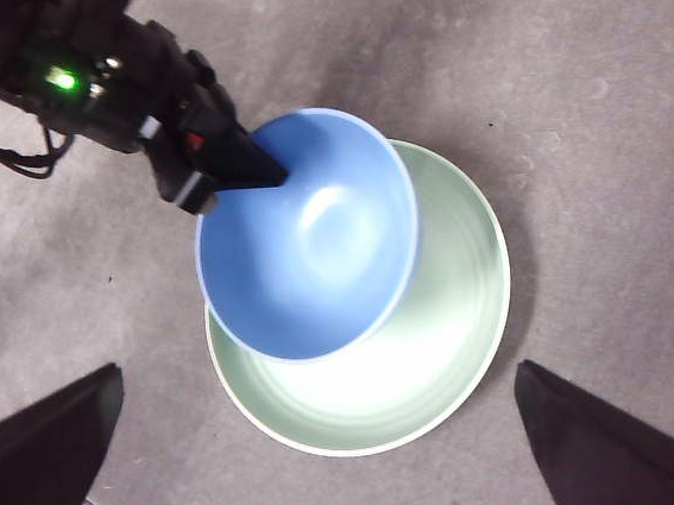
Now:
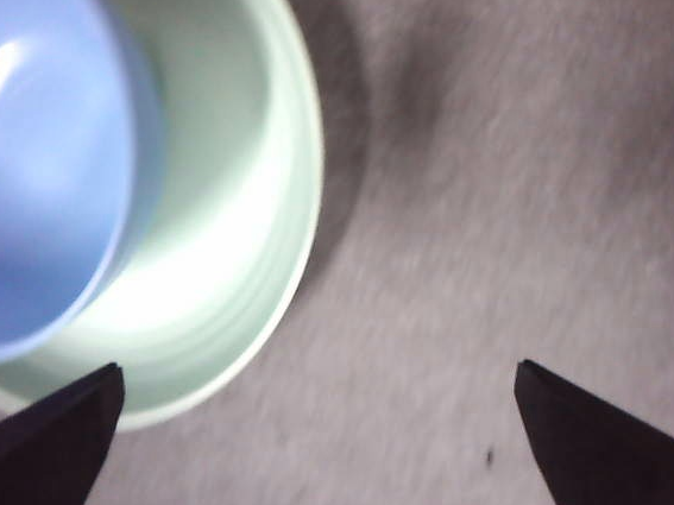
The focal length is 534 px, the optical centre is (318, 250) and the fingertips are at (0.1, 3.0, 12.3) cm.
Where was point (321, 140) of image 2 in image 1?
[508, 289]
